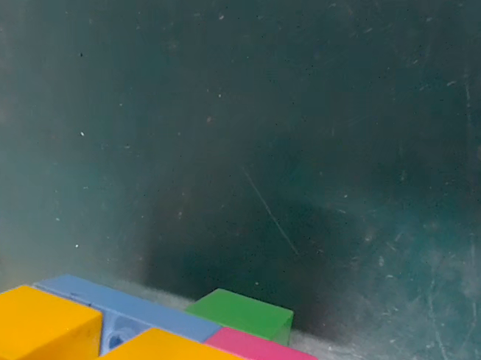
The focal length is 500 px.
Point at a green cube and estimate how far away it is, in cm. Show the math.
Position in the image: (255, 313)
Endpoints: (198, 299), (290, 328)
Span in pixels = √((290 - 198)² + (328 - 299)²) = 96 px
Physical span ≈ 3.1 cm
Depth = focal length · physical span / span in pixels = 500 · 3.1 / 96 = 16.1 cm
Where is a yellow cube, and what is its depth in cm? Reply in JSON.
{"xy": [20, 335], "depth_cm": 12.4}
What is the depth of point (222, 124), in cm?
18.5
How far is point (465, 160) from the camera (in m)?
0.156
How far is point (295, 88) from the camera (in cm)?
17.4
